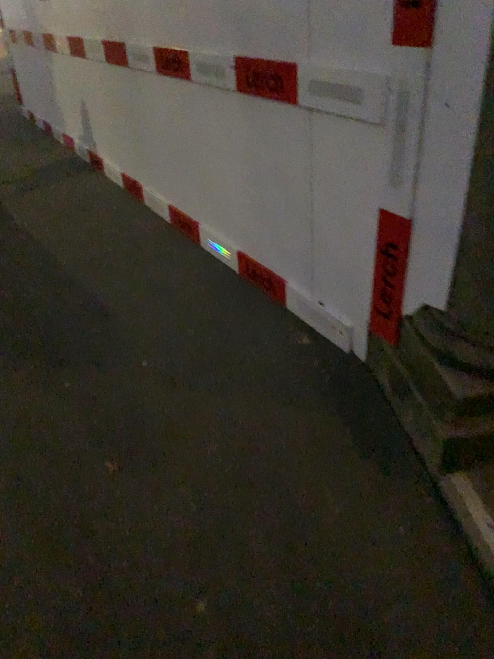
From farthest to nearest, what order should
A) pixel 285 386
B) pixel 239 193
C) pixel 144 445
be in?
pixel 239 193, pixel 285 386, pixel 144 445

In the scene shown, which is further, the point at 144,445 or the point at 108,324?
the point at 108,324

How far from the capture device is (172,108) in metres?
3.29

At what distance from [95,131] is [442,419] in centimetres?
434

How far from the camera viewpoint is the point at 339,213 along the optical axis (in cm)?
213

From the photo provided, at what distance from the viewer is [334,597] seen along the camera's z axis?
146 centimetres

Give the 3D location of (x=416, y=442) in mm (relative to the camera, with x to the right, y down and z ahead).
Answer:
(575, 405, 1833)

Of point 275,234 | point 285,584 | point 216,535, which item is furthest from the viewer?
point 275,234

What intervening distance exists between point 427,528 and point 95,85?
425cm

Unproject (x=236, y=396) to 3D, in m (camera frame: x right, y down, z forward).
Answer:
(-0.04, 0.30, 2.20)

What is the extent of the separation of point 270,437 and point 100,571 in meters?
0.72

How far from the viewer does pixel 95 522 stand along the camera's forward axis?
1720 mm

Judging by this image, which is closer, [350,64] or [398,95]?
[398,95]

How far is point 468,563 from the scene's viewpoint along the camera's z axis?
4.89ft

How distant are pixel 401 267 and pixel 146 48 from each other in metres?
2.29

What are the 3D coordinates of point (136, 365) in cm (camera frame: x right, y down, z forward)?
(-49, 19, 242)

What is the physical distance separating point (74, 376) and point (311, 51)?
1617mm

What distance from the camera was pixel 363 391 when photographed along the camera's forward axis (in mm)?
2168

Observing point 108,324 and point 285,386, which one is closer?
point 285,386

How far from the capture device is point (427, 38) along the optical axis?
1.52m

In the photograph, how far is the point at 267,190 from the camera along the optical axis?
8.51 ft

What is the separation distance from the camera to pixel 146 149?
3877 millimetres

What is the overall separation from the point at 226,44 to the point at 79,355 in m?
1.57
